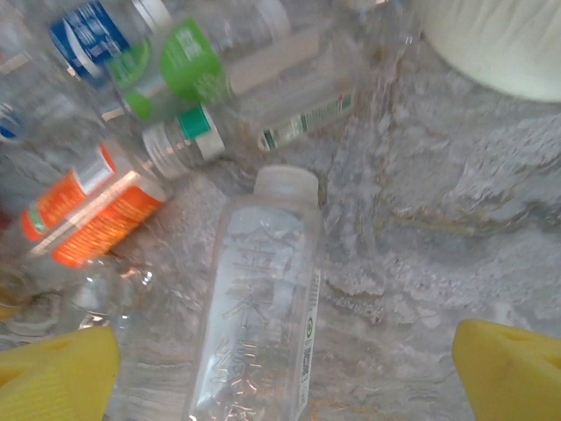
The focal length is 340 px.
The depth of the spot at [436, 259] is 23.7 cm.
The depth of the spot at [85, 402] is 7.8 cm.
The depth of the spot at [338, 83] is 24.1 cm.
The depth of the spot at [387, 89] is 27.7 cm.
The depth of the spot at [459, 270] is 23.3 cm.
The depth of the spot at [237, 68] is 24.7 cm.
